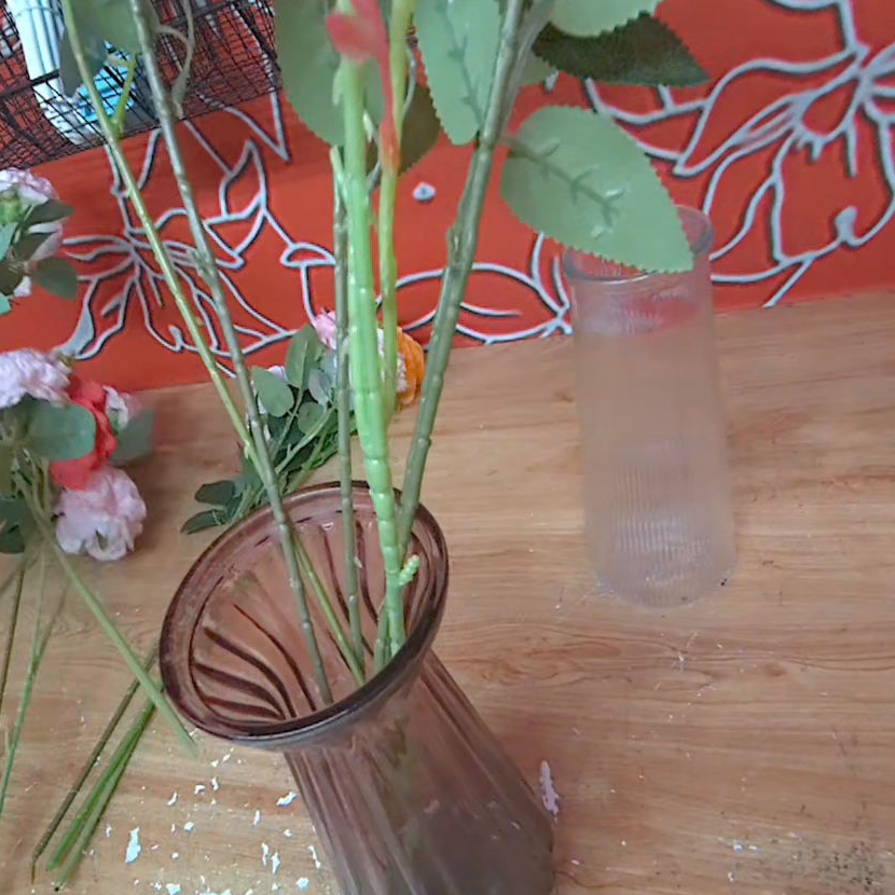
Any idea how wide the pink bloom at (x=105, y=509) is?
Somewhere near 70 mm.
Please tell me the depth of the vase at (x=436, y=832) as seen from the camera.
I'd estimate 274 mm.
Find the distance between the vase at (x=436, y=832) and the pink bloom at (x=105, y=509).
About 457 mm apart.
